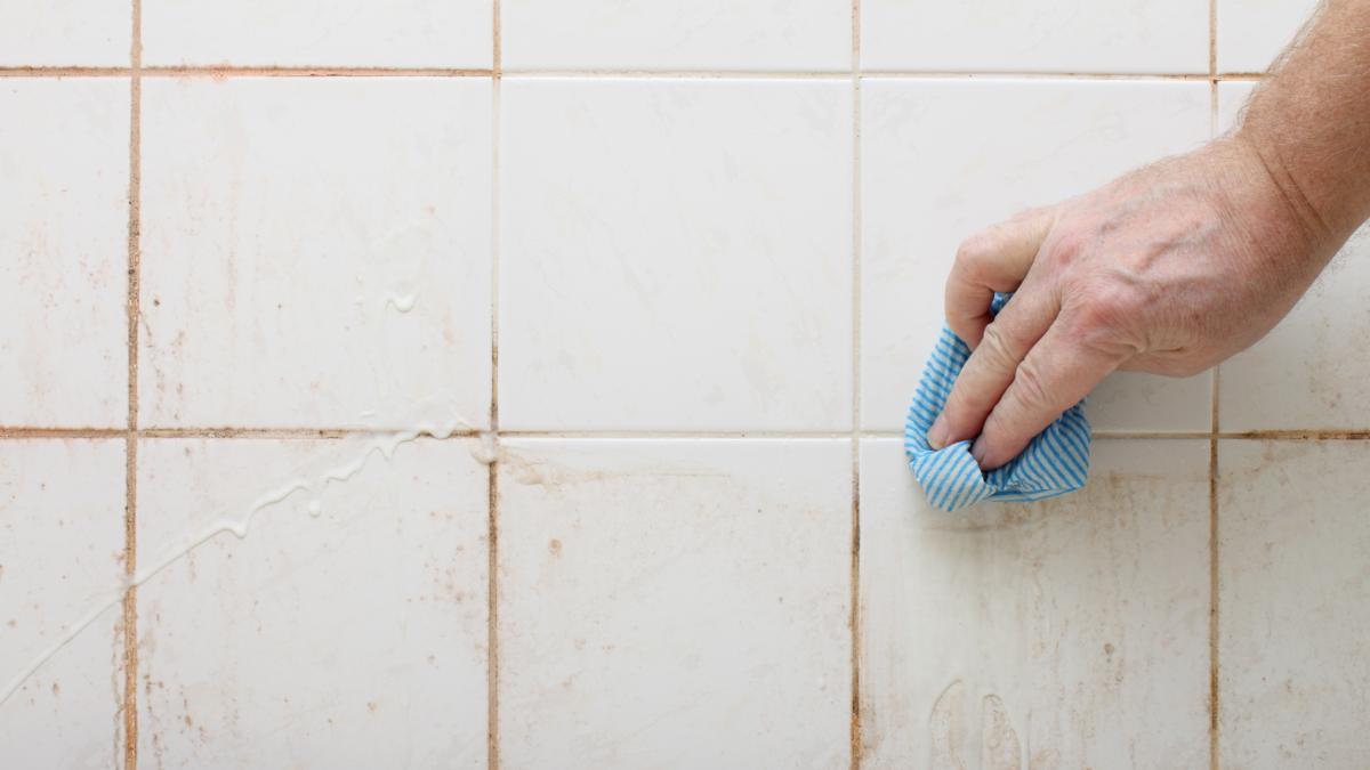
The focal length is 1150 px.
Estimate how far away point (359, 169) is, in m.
0.487
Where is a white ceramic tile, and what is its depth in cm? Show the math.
Location: (988, 184)
Edge pixels: (862, 420), (1117, 82)
Span in pixels = sqrt((1117 - 862)^2 + (420 - 82)^2) = 423 px
Real span ≈ 17.9 cm
Depth = focal length * real span / span in pixels = 1150 * 17.9 / 423 = 48.7 cm
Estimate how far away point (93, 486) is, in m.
0.485
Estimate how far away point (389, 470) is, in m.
0.486
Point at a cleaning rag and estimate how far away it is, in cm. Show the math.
Location: (957, 462)
Edge pixels: (910, 404), (1080, 486)
Span in pixels = sqrt((1080 - 910)^2 + (486 - 404)^2) = 189 px
Real span ≈ 7.6 cm
Depth = focal length * real span / span in pixels = 1150 * 7.6 / 189 = 46.2 cm
